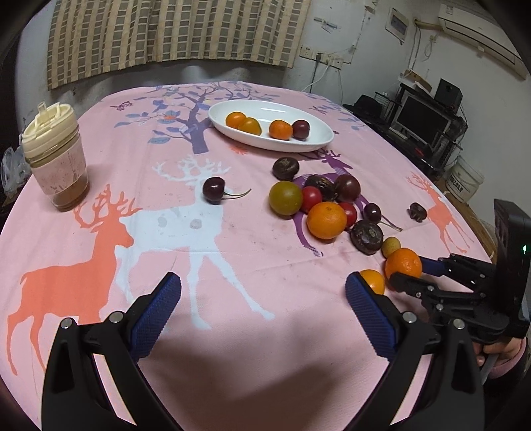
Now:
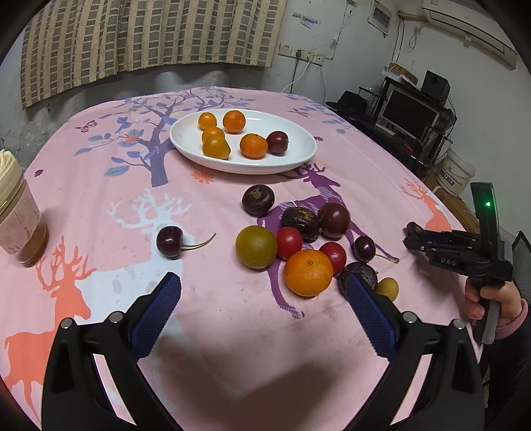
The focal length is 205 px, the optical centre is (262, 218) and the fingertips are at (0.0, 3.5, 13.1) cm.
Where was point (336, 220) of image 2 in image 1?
[349, 187]
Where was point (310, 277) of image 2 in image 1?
[329, 219]
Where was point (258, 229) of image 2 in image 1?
[288, 183]
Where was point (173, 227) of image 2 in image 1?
[218, 178]
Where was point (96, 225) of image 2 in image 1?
[142, 177]
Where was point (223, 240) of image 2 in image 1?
[257, 194]
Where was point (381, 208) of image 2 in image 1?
[388, 191]
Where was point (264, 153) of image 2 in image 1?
[289, 137]
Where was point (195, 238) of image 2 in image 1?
[234, 191]
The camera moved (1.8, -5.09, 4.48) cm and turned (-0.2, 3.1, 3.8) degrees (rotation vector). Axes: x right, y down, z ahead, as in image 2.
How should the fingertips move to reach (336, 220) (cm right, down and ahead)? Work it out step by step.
In image 1: (349, 187)
Lens distortion: too large to triangulate
Estimated depth: about 21.1 cm
Right of the camera: about 8.0 cm
Down from the camera: about 0.2 cm
From the fingertips = (right, down, depth) - fingertips = (8.0, 0.2, 21.1) - (0.0, 3.5, 13.1) = (8.0, -3.3, 8.0) cm
Is that point where the fingertips would close? no
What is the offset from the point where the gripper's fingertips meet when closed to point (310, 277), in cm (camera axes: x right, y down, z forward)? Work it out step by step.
In image 1: (329, 219)
Lens distortion: small
With the camera's turn undone = (329, 219) rotated by (0.2, -3.1, -3.8) degrees = (317, 214)
Parallax in y = 214 - 277 = -63 px
Pixels from centre = 214 - 218 = -4 px
Depth = (focal length * move down - pixels from centre * move ahead) / parallax = (205 * (-5.09) - (-4) * 4.48) / (-63) = (-1043.45 - (-17.92)) / (-63) = -1025.53 / (-63) = 16.3 cm
Right of the camera: about 4.0 cm
Down from the camera: about 5.0 cm
From the fingertips = (right, down, depth) - fingertips = (4.0, 5.0, 16.3) - (0.0, 3.5, 13.1) = (4.0, 1.5, 3.2) cm
Is that point where the fingertips would close? no
